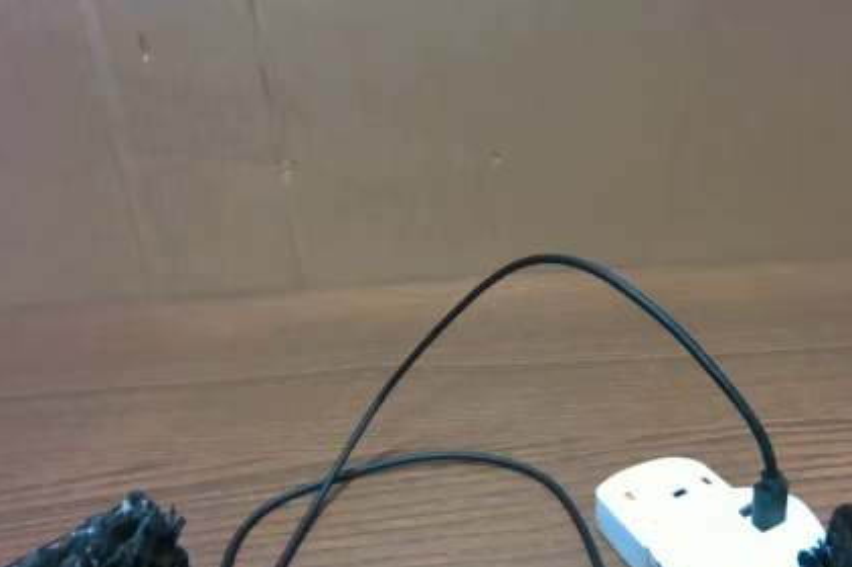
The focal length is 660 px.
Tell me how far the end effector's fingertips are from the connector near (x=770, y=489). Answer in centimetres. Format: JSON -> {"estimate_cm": 19.4}
